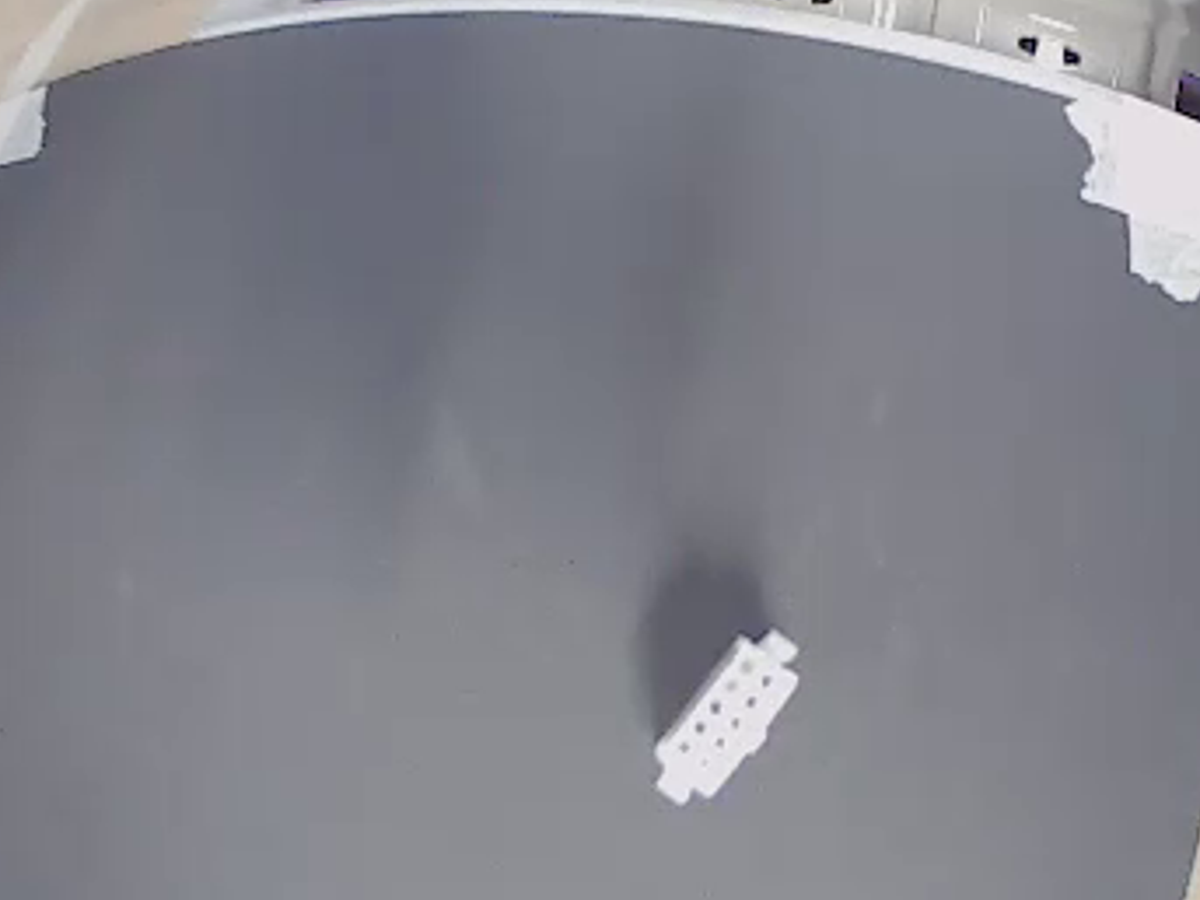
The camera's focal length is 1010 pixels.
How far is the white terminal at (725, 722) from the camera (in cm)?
16.2
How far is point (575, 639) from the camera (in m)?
0.171
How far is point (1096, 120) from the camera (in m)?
0.193
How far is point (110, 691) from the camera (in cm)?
16.3
